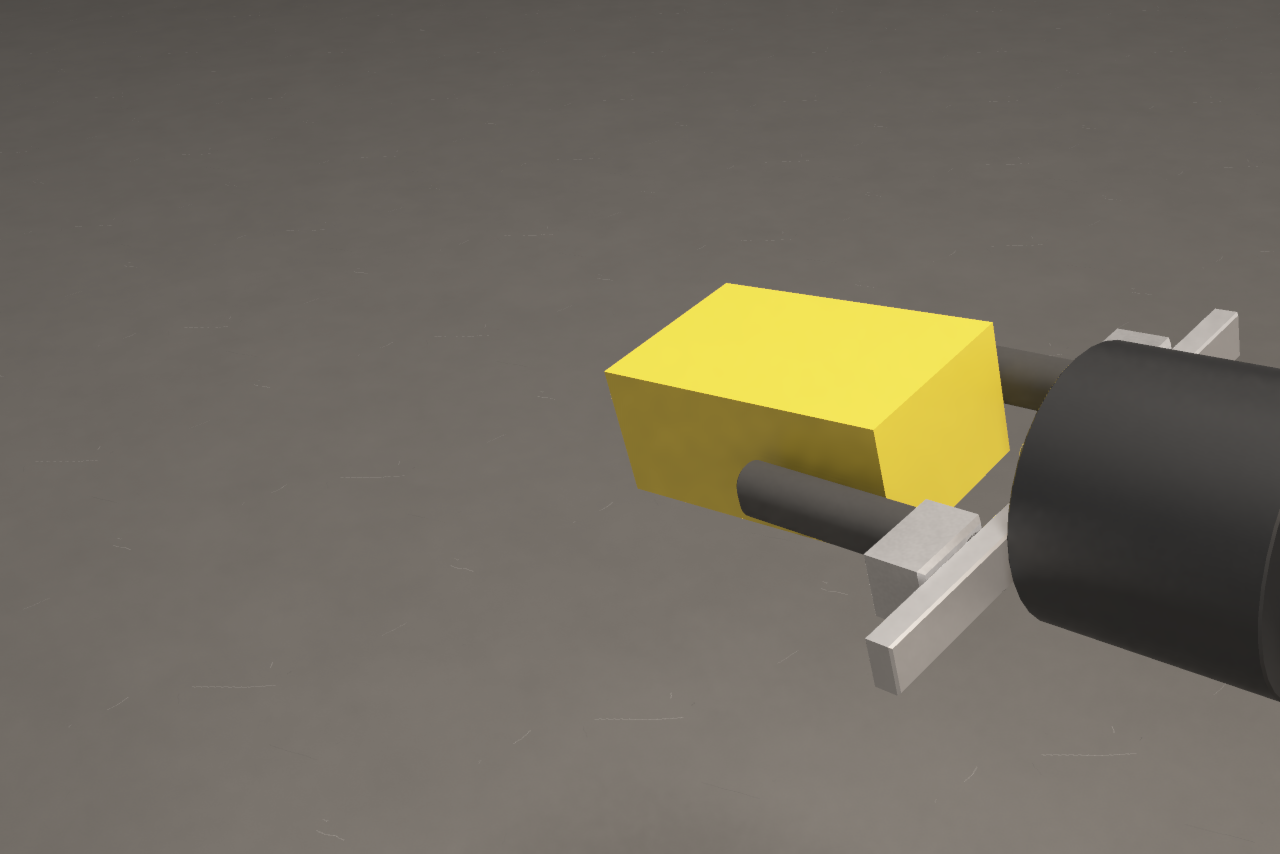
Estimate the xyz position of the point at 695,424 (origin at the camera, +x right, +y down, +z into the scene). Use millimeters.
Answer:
(13, -1, 331)

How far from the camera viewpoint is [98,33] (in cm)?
194.3

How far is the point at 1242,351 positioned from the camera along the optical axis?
962mm

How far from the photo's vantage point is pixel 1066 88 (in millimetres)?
1513

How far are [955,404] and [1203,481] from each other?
0.251 ft

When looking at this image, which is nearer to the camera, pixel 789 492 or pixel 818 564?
pixel 789 492

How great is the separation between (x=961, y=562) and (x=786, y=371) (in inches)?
2.83

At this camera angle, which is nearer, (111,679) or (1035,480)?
(1035,480)

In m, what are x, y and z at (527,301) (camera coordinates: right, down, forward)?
(-0.084, -0.094, 1.089)

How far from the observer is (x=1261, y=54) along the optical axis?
5.227ft

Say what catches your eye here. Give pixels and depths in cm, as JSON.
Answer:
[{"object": "block", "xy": [811, 399], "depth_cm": 31.0}]

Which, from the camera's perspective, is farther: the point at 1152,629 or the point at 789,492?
the point at 789,492

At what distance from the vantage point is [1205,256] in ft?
3.627

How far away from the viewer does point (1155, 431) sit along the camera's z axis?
253 millimetres

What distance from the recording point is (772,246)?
3.817 feet

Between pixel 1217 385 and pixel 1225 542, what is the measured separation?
0.101ft

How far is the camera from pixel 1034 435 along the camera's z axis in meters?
0.267

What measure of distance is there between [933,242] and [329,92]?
30.94 inches
